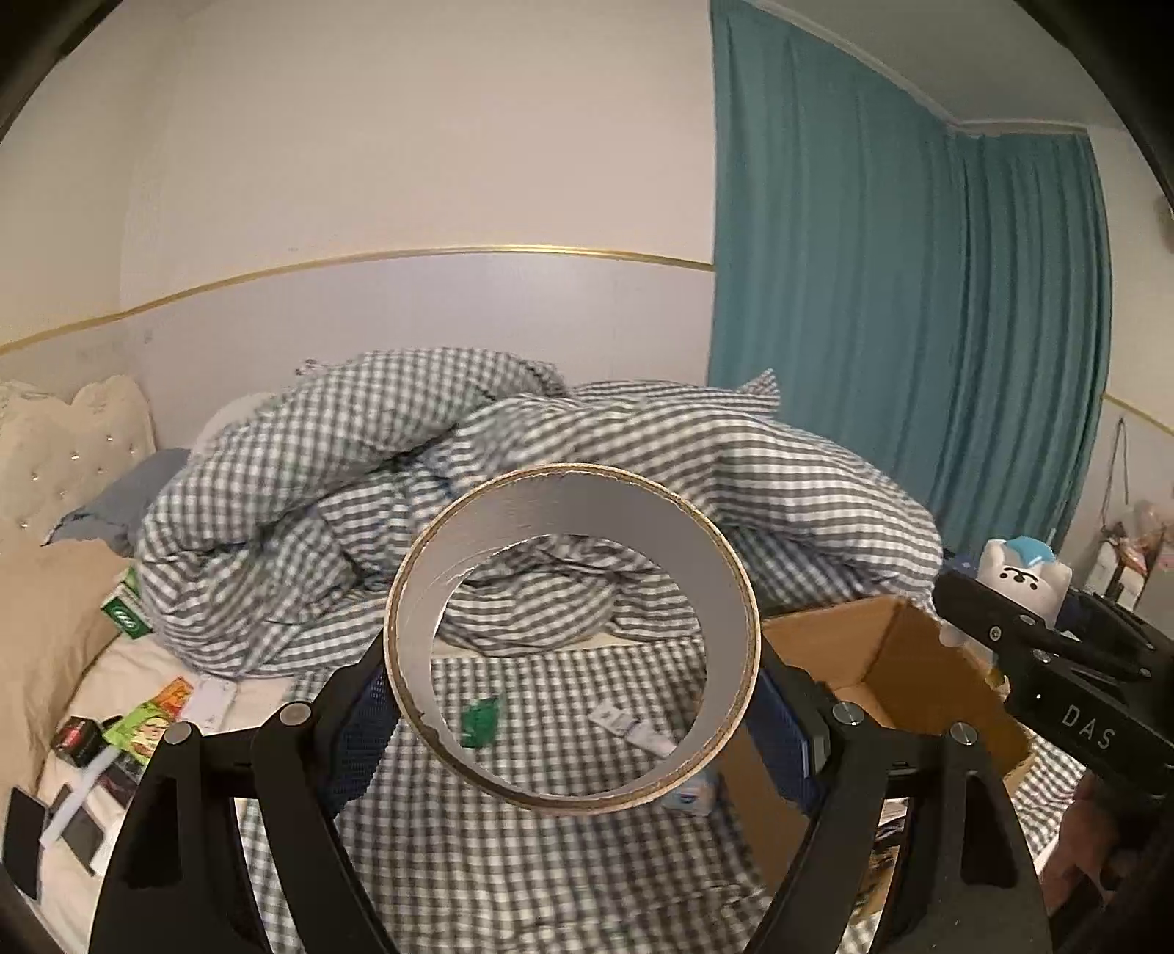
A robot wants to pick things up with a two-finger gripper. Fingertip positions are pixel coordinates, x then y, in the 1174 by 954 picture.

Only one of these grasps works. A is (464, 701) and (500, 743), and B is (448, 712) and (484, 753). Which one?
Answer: A

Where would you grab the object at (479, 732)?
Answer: [[459, 722], [506, 724]]

